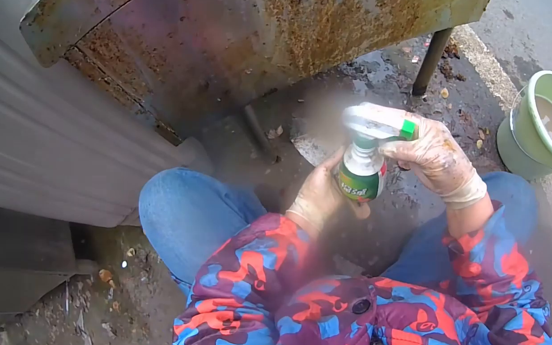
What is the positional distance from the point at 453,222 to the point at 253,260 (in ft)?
0.885

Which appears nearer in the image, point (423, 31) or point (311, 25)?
point (311, 25)

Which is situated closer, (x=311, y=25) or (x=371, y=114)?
(x=371, y=114)

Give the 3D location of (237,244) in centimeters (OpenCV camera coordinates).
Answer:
(-5.9, 10.4, 39.2)

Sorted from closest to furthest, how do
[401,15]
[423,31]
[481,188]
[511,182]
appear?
[481,188]
[511,182]
[401,15]
[423,31]

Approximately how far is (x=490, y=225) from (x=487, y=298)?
4.13 inches

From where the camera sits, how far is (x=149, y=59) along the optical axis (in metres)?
0.306

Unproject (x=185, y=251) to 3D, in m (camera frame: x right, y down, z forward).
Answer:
(-0.141, 0.117, 0.386)

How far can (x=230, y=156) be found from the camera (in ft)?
3.071

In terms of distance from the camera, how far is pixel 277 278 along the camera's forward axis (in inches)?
14.32

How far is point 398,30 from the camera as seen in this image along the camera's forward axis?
44.0 centimetres

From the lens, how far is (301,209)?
16.71 inches

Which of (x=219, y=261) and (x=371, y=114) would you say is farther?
(x=219, y=261)

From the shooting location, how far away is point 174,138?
473 mm

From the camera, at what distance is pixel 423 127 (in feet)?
0.900

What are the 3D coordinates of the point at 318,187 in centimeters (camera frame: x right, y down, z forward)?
(6.7, 2.5, 43.2)

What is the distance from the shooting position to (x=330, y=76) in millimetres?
970

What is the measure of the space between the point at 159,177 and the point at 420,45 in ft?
3.542

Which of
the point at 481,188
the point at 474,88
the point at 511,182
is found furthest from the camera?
the point at 474,88

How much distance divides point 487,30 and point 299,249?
1.321 metres

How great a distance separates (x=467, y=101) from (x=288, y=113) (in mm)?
684

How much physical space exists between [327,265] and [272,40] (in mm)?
627

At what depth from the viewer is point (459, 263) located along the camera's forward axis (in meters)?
0.275
